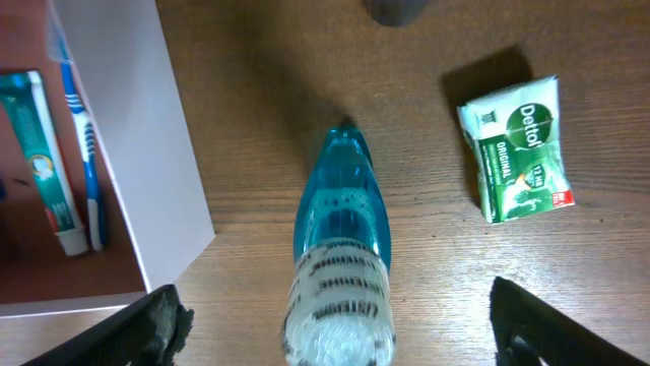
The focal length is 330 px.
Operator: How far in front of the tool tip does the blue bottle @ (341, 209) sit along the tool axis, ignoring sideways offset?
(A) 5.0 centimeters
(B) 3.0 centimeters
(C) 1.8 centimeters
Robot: (B)
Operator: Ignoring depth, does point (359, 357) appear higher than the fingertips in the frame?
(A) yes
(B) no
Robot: (B)
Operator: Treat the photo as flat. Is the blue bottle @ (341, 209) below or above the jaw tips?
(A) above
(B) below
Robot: (A)
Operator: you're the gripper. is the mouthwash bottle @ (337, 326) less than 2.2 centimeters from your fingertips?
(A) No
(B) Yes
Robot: (B)
